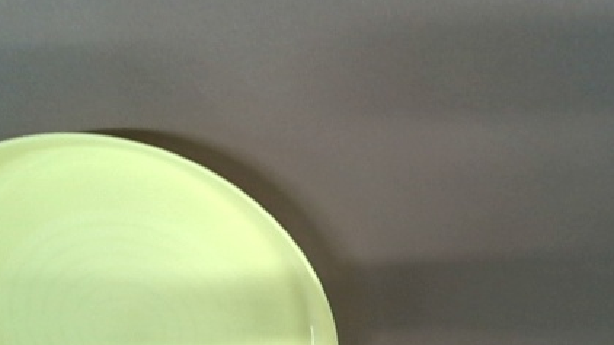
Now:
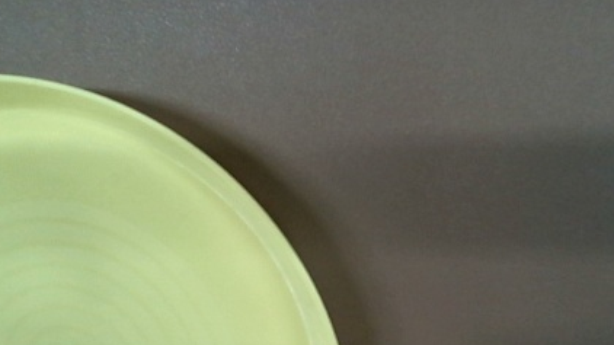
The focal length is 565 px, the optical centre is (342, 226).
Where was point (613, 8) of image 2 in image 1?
[510, 71]
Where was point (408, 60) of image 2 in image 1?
[370, 107]
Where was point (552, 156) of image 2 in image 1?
[470, 170]
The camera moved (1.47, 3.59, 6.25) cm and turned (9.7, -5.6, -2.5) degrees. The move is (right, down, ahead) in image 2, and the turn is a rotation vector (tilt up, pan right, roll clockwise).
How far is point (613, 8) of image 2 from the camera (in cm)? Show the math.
In image 1: (510, 71)
Lens distortion: small
With the camera's turn undone = (510, 71) rotated by (-9.7, 5.6, 2.5) degrees = (571, 175)
Shift in y = 175 - 8 = 167 px
Pixels from centre = 175 - 226 = -51 px
Depth = (focal length × move down - pixels from centre × move ahead) / shift = (565 × 3.59 - (-51) × 6.25) / 167 = (2028.35 - (-318.75)) / 167 = 2347.1 / 167 = 14.1 cm
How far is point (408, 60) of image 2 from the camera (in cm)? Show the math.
In image 1: (370, 107)
Lens distortion: small
With the camera's turn undone = (370, 107) rotated by (-9.7, 5.6, 2.5) degrees = (428, 206)
Shift in y = 206 - 60 = 146 px
Pixels from centre = 206 - 226 = -20 px
Depth = (focal length × move down - pixels from centre × move ahead) / shift = (565 × 3.59 - (-20) × 6.25) / 146 = (2028.35 - (-125)) / 146 = 2153.35 / 146 = 14.7 cm
